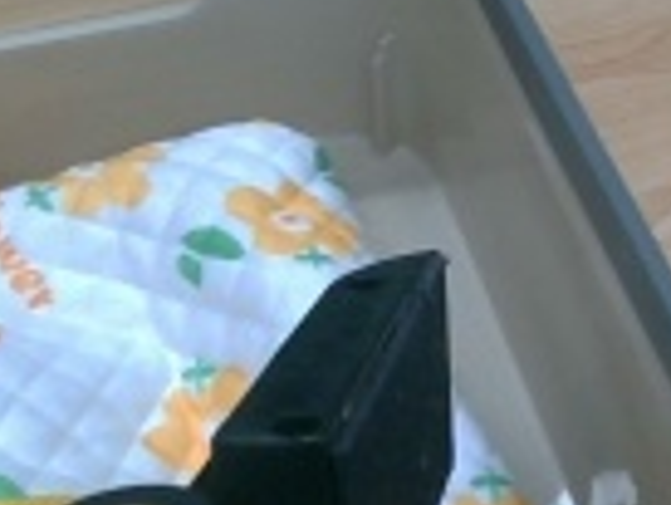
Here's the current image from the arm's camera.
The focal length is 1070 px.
So is the flowered quilted cloth at x=61, y=326 further from the camera than 560 millimeters, would you say? Answer: no
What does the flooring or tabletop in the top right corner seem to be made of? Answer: Wood or wood-look material
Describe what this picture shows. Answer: A black gripper finger reaches over a white quilted cloth with orange flowers and green leaves, which lies in a greyish-beige plastic bin.
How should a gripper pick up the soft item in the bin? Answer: Pinch a fold and lift gently
